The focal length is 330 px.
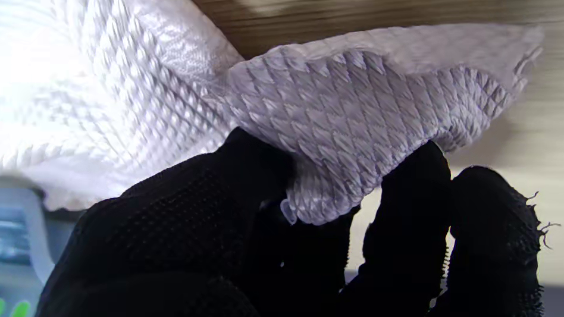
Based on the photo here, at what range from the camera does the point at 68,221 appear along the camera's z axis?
0.247m

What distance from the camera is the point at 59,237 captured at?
233mm

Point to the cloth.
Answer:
(95,79)

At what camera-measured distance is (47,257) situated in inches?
8.40

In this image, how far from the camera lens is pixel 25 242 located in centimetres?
21.9

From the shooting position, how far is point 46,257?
21.3 centimetres

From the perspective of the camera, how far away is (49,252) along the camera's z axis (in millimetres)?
216

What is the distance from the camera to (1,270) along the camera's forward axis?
0.222 metres
